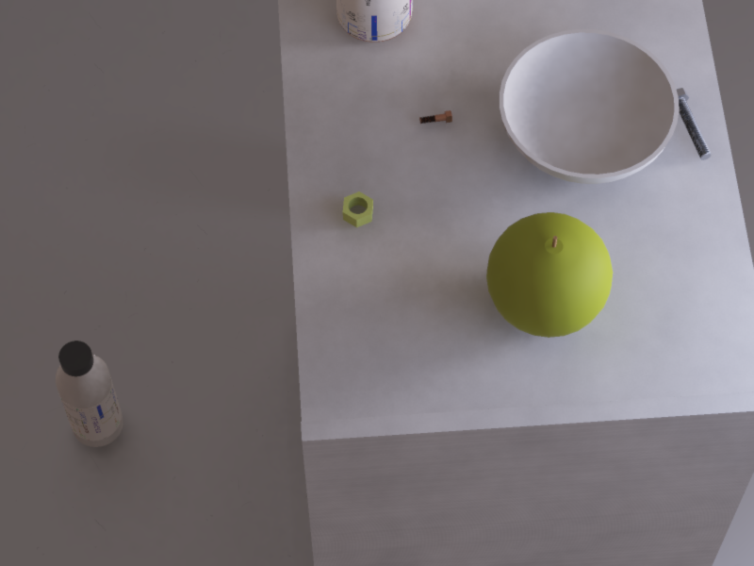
Q1. Depth difference? the spot at (x=177, y=118) vs. the bowl at (x=588, y=106). Report lengths in metres.
A1. 0.71

Q2. From this vantage point, how far off is the nut at (x=357, y=201)? Report lengths in metres.
A2. 1.23

Q3. Where along the depth axis is the bolt at (x=692, y=125), counting from the camera? Report lengths in metres.
A3. 1.26

Q4. How far is the bowl at (x=588, y=106) away from the nut at (x=357, y=201)? Report lengths in metres.
A4. 0.18

Q5. For this image, is the camera closer to the spot at (x=85, y=350) or not, when compared with the spot at (x=627, y=46)?
A5. No.

Q6. Please estimate how far the bolt at (x=692, y=125) lies from the spot at (x=77, y=385). Report lengths in metres.
A6. 0.68

Q7. Tell me how far it is between the spot at (x=627, y=46) and the spot at (x=349, y=519). Report lengths in metres.
A7. 0.37

Q8. Give an estimate of the distance between the spot at (x=555, y=303) and the spot at (x=85, y=350). Report lengths in metres.
A8. 0.66

